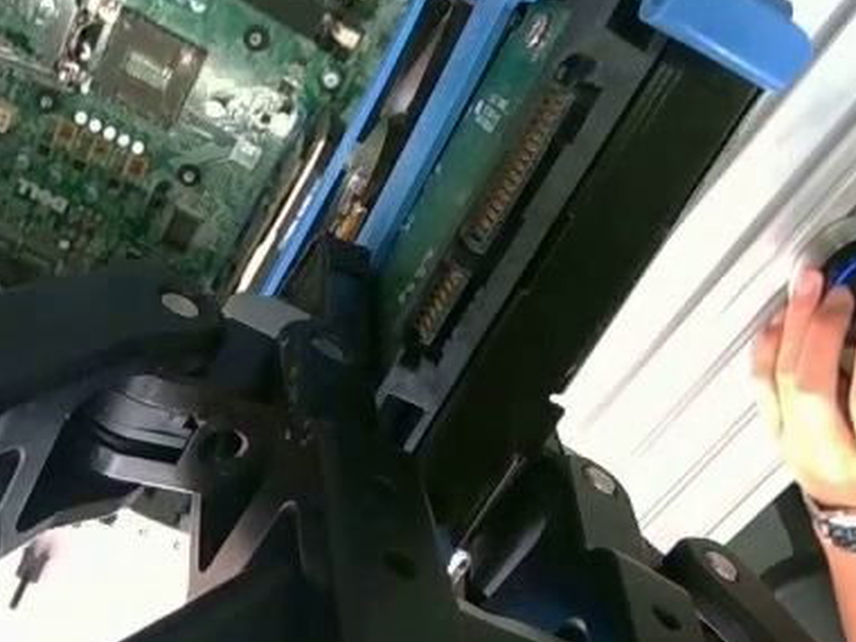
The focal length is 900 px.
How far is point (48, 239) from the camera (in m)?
0.460
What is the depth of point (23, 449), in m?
0.093
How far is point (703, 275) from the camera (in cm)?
48.5
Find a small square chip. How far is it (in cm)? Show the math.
Pixel: (147, 68)
Opposite edges: (109, 47), (190, 90)
Span in pixels = √((190 − 109)² + (90 − 47)²) = 92 px
True span ≈ 4.1 cm
Depth = focal length × true span / span in pixels = 900 × 4.1 / 92 = 40.1 cm
